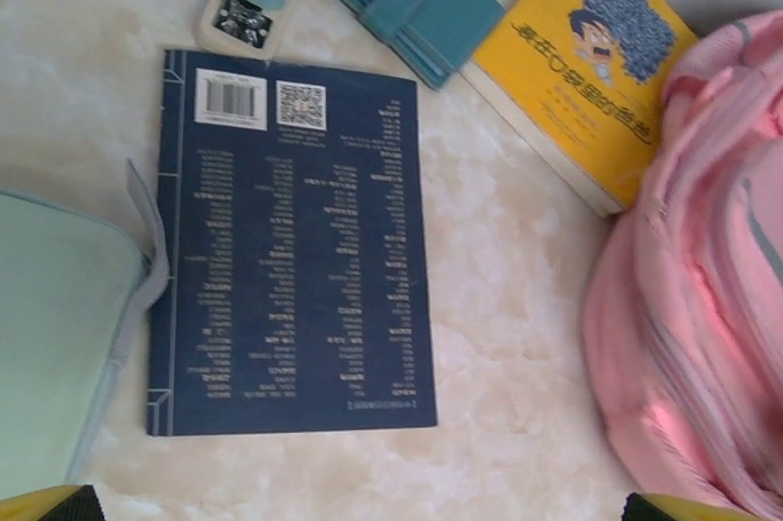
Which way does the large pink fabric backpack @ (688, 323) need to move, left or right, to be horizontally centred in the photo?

left

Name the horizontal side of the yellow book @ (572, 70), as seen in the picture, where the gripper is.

left

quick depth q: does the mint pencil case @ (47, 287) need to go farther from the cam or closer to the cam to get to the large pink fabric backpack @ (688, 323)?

farther

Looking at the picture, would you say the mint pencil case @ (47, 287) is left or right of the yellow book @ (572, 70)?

left

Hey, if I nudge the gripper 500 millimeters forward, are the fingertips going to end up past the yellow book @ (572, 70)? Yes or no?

yes

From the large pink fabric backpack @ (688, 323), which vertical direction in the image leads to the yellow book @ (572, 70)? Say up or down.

up

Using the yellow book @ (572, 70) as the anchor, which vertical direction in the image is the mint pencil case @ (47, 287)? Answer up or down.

down

